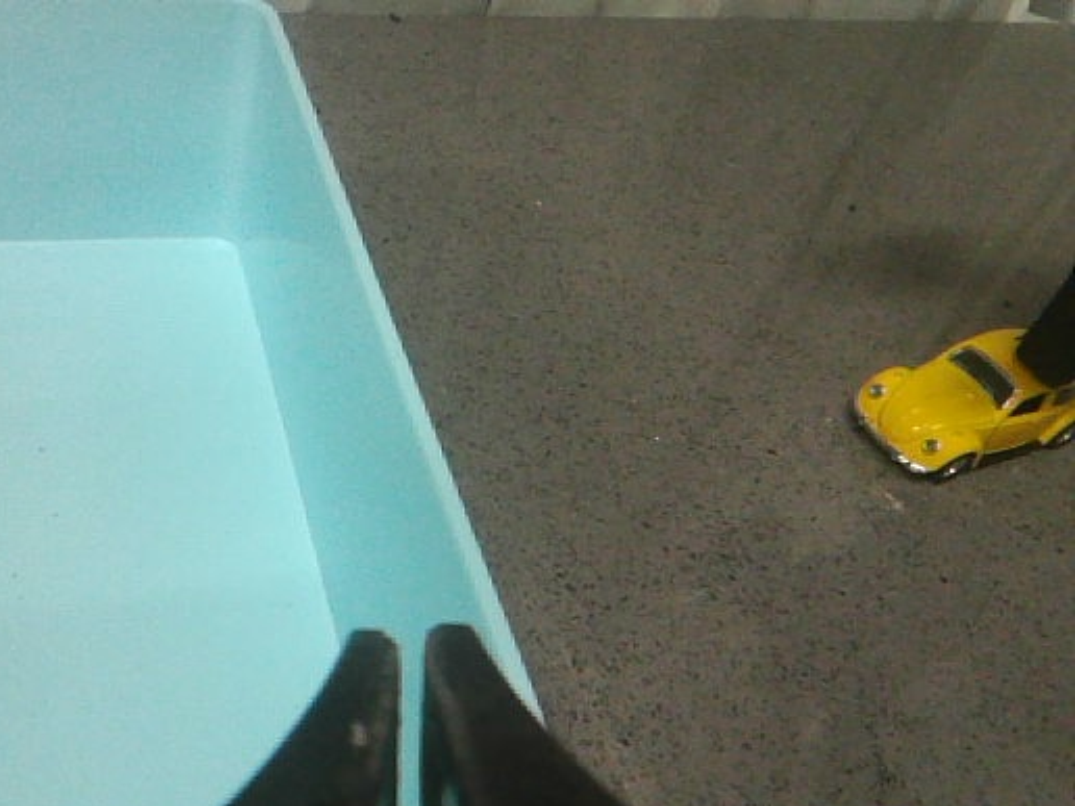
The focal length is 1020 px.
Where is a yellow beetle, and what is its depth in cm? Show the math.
Position in the image: (965, 407)
Edge pixels: (950, 349), (982, 459)
Apparent span = sqrt((982 - 950)^2 + (459 - 349)^2) = 115 px
Actual span: about 4.5 cm
Depth = focal length * actual span / apparent span = 1020 * 4.5 / 115 = 39.9 cm
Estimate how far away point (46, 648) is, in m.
0.29
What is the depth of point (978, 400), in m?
0.40
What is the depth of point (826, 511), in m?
0.39
